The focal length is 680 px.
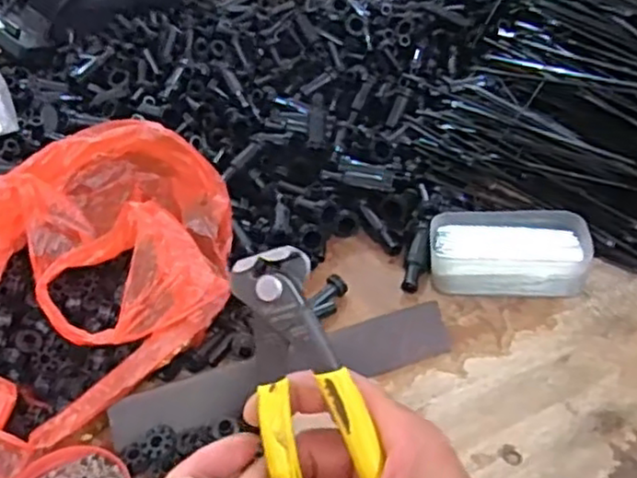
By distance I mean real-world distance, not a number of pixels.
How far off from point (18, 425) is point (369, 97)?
1.601 feet

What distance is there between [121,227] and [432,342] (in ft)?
0.793

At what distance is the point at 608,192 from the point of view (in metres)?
0.579

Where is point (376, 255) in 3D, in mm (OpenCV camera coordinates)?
(49, 14, 591)

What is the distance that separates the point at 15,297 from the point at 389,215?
1.032 ft

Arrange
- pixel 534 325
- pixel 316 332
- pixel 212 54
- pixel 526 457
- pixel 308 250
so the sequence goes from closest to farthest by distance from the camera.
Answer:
pixel 316 332, pixel 526 457, pixel 534 325, pixel 308 250, pixel 212 54

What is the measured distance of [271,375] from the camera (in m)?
0.280

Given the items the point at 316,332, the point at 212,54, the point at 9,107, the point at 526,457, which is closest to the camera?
the point at 316,332

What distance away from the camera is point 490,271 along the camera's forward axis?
0.536 meters

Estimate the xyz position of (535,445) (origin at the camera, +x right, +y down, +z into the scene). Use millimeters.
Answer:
(135, 129, 440)

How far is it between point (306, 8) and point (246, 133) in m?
0.240

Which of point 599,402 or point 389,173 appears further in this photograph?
point 389,173

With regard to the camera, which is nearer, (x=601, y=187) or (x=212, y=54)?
(x=601, y=187)

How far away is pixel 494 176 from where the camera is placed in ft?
2.029

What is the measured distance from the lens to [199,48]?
0.749 meters

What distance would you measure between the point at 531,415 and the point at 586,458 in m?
0.041

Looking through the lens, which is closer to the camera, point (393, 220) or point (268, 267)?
point (268, 267)

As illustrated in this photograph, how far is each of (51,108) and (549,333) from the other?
509 mm

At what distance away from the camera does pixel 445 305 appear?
1.764ft

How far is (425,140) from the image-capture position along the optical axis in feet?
2.139

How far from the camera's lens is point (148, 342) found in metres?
0.462

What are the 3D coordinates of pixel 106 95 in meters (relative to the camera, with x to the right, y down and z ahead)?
(-0.225, -0.152, 0.710)

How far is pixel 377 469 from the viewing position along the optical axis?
262 millimetres
